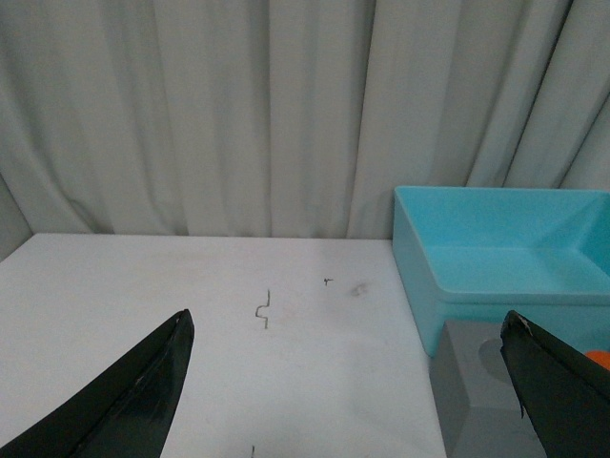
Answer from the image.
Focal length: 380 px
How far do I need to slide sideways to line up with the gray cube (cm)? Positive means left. -12.5
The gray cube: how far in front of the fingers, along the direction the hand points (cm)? 9.5
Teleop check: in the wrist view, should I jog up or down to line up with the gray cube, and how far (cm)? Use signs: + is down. +19.5
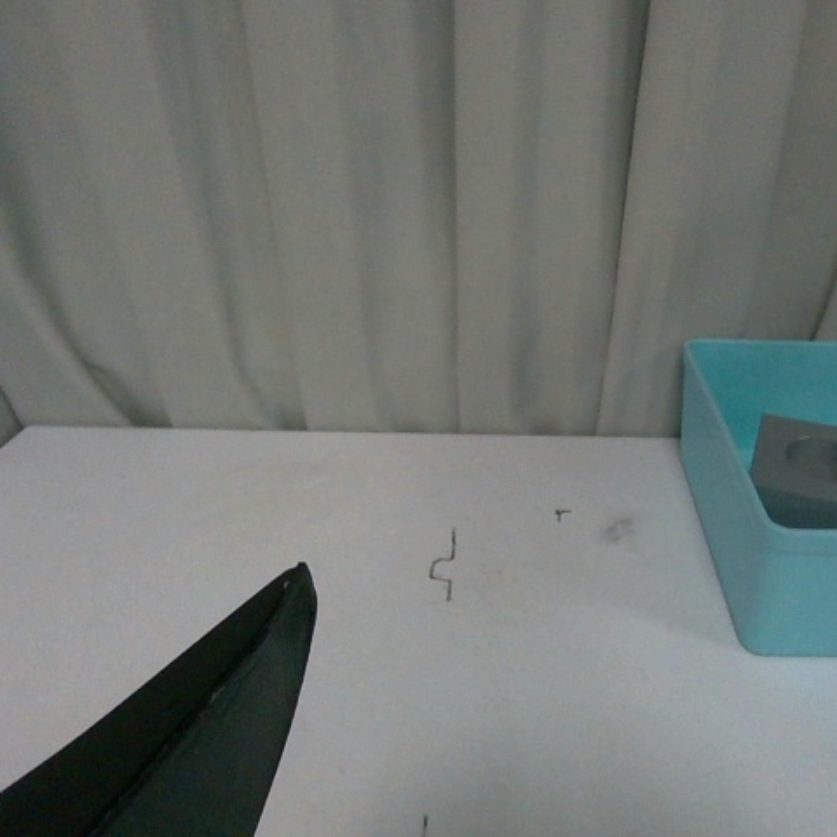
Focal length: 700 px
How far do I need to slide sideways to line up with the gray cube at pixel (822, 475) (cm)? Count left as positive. -18.1
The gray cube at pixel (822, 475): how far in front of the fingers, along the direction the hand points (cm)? 28.4
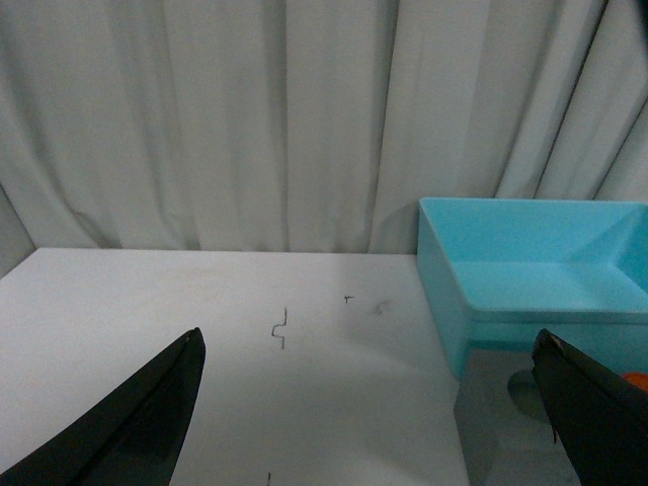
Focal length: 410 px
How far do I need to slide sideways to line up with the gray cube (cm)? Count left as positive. -12.1
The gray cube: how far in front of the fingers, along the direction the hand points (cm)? 9.4
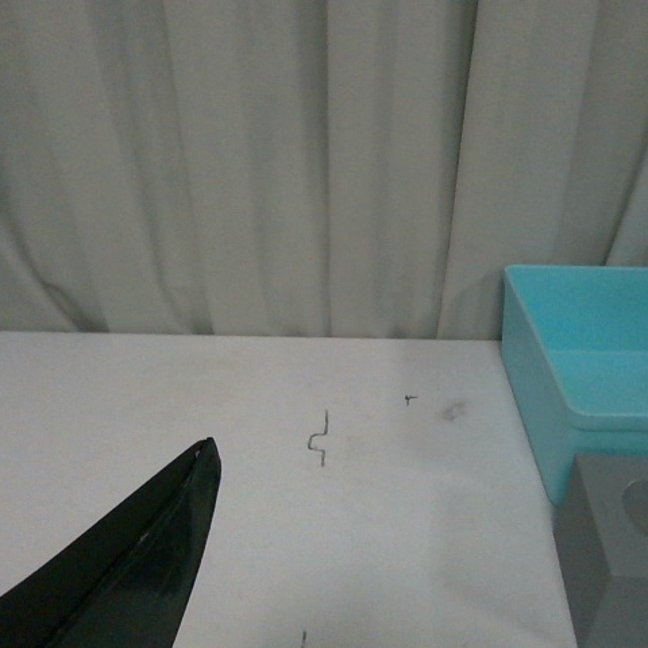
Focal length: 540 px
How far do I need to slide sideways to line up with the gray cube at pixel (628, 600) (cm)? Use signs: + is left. -12.4
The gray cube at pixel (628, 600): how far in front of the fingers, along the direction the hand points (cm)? 9.6
